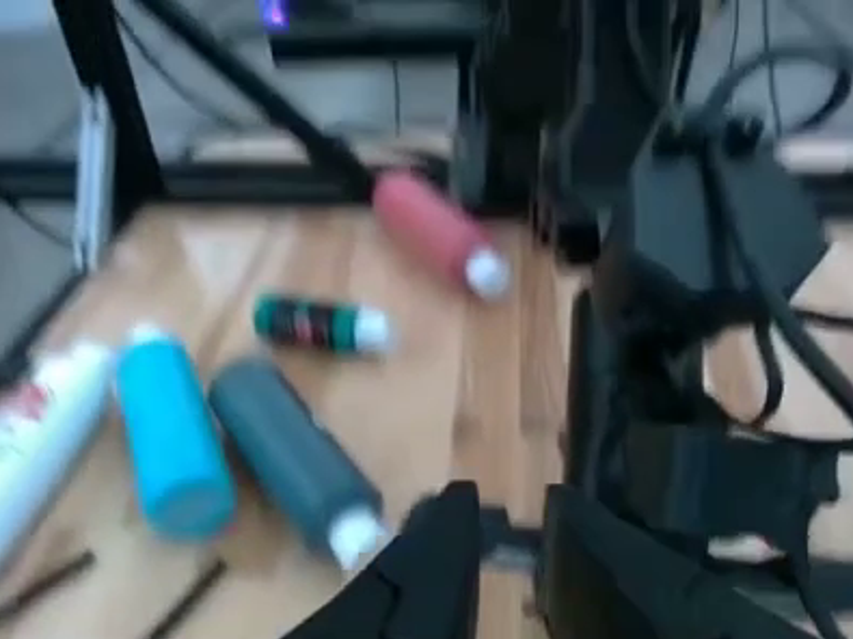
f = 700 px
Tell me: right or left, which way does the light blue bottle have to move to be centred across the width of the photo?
right
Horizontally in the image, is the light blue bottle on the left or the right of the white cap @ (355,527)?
left
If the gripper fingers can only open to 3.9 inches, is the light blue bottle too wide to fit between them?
no
